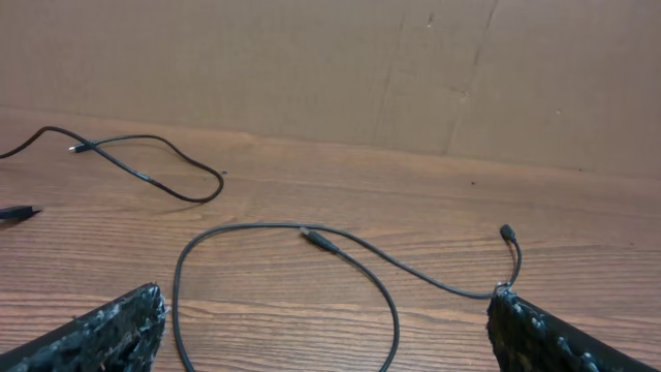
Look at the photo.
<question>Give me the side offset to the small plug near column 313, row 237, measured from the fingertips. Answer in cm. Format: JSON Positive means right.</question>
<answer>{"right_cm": -2.0}</answer>
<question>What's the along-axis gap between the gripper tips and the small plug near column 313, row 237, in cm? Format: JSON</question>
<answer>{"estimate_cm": 23.9}</answer>
